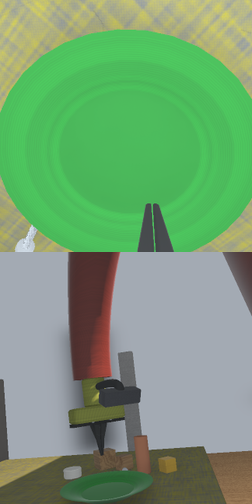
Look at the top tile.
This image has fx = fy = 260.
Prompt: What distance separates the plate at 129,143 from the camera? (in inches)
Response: Approximately 7.1 inches

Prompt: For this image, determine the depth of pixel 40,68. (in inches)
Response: Approximately 5.9 inches

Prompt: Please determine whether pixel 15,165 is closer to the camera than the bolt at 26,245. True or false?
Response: True

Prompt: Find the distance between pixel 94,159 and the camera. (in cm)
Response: Approximately 18.7 centimeters

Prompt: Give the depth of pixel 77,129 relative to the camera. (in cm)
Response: Approximately 17.8 centimeters

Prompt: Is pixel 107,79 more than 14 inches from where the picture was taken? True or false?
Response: False

